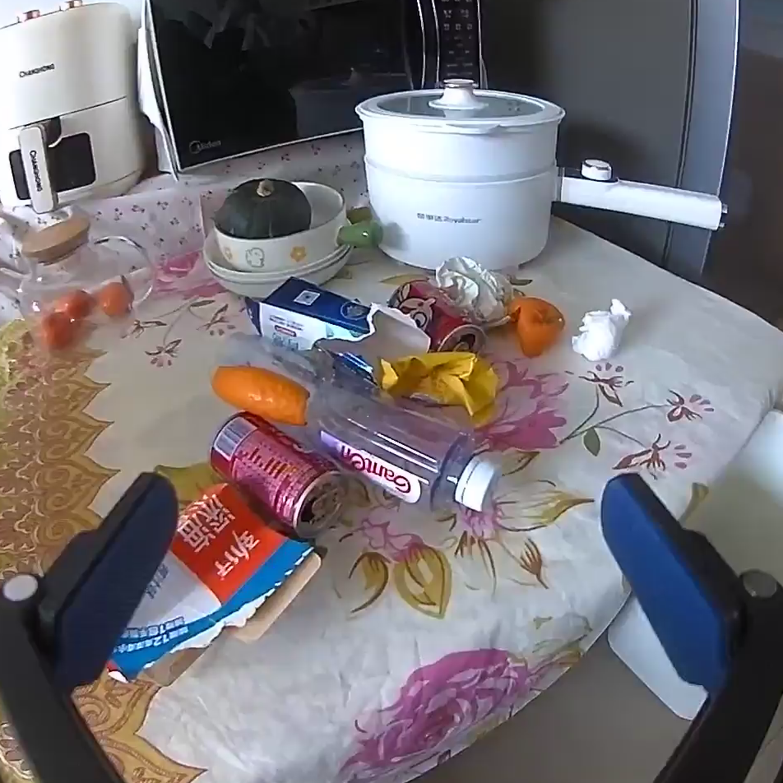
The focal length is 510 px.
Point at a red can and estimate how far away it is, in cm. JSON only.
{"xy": [293, 480], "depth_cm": 28.0}
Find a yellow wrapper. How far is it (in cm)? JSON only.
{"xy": [466, 380], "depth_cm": 34.8}
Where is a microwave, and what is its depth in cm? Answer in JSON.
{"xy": [256, 50], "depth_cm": 52.9}
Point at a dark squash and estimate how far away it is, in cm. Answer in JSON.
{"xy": [261, 206], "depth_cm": 50.1}
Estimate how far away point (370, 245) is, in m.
0.518
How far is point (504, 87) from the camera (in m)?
0.872
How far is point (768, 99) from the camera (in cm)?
50.2
